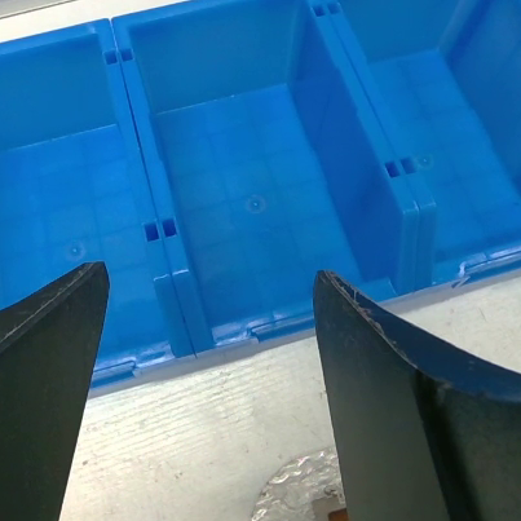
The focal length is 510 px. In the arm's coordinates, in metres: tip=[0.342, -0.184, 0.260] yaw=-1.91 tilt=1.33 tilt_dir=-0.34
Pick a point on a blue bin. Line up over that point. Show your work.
Blue bin: at (25, 182)
Spot straight below the gripper: (223, 387)
Gap right in the image ~ -0.174 m
Gap up in the image ~ 0.166 m
Image right, in the arm's axes = (cos(yaw), sin(yaw)) = (cos(-1.91), sin(-1.91)) = (-0.333, -0.943)
Image up, in the arm's axes = (-sin(yaw), cos(yaw)) = (0.943, -0.333)
Move = gap right * image right + gap up * image up = -0.174 * (-0.333, -0.943) + 0.166 * (0.943, -0.333) = (0.214, 0.109) m
New position = tip + move = (0.342, -0.184) + (0.214, 0.109) = (0.556, -0.075) m
Distance to move = sqrt(0.214**2 + 0.109**2) = 0.240 m
Lined up already (within 0.02 m)? 0.240 >= 0.02, so no
